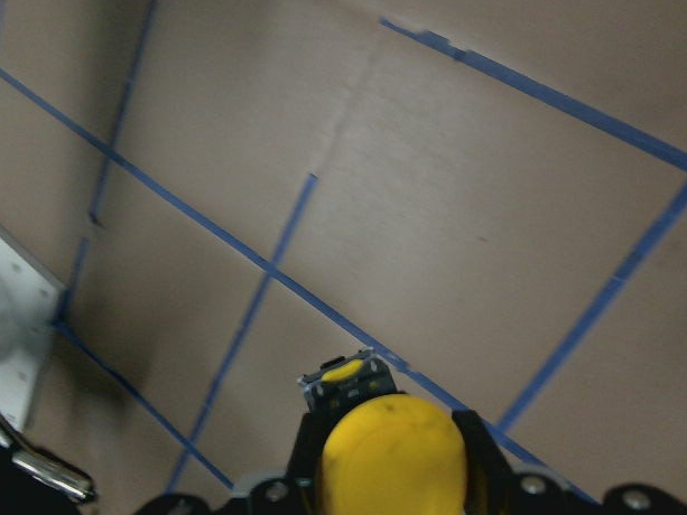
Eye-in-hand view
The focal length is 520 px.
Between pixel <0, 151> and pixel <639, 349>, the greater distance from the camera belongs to pixel <0, 151>.
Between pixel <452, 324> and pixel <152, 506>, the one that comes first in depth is pixel <152, 506>.
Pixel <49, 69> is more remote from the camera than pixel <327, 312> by 123 millimetres.
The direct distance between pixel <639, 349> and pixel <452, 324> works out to 132 millimetres.
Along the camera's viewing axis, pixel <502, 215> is 382 millimetres out.
